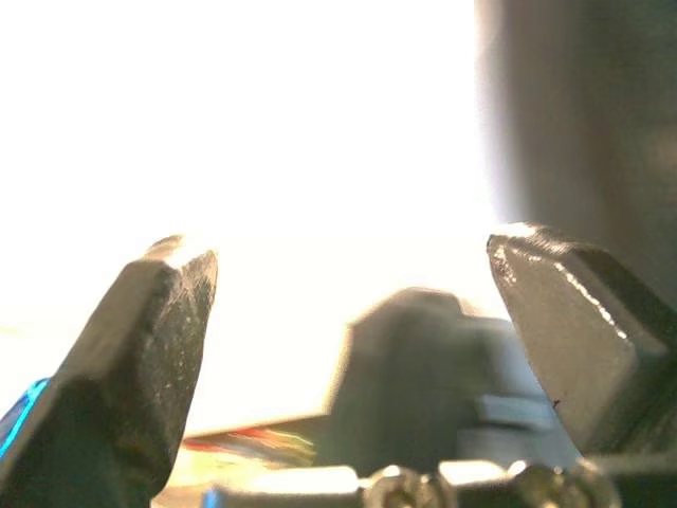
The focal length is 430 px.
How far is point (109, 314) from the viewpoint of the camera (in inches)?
2.42

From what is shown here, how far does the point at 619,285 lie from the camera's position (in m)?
0.07

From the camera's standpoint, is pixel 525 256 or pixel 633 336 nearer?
pixel 633 336

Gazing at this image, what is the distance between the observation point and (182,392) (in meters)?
0.07

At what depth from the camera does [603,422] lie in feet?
0.22

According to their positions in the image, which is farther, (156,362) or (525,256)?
(525,256)

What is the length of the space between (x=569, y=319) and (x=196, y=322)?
66 mm

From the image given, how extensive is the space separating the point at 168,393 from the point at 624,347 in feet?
0.23

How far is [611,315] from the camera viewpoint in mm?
64

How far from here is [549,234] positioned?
3.19 inches

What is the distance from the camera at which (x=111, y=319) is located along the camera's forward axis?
6.1cm

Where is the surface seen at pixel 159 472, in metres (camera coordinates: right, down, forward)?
(-0.028, 0.034, 0.065)

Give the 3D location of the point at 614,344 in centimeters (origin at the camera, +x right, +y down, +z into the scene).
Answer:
(4.0, 1.4, 6.3)

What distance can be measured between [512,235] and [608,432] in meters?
0.04

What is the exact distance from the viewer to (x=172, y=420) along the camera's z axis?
70mm

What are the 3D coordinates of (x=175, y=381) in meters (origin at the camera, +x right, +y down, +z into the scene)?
(-0.027, 0.022, 0.071)

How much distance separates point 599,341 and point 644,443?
15mm

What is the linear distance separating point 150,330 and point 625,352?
2.69 inches

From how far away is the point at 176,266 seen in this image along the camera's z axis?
0.237ft
